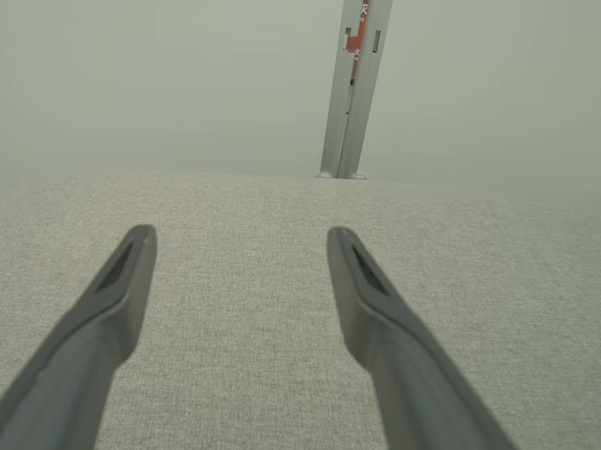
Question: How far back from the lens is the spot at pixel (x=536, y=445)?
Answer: Approximately 22.9 centimeters.

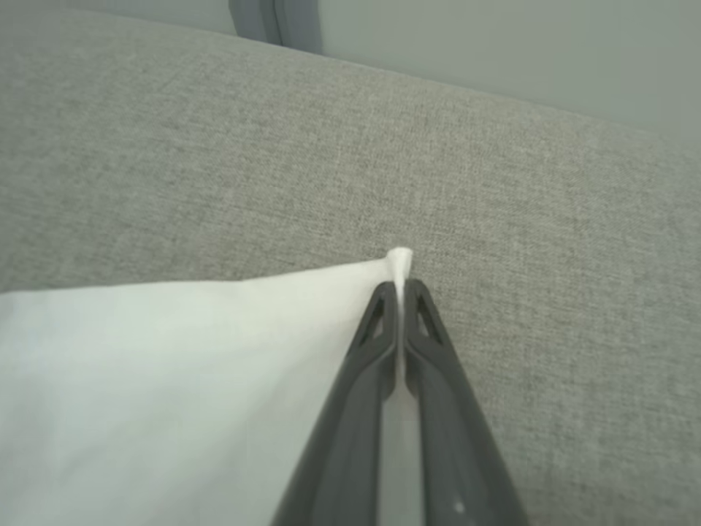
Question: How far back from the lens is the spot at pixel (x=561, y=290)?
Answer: Approximately 10.6 centimeters.

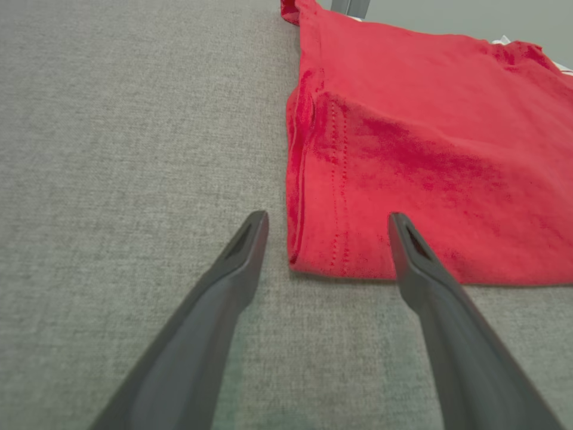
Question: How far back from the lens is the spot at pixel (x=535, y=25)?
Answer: Approximately 55.7 centimeters.

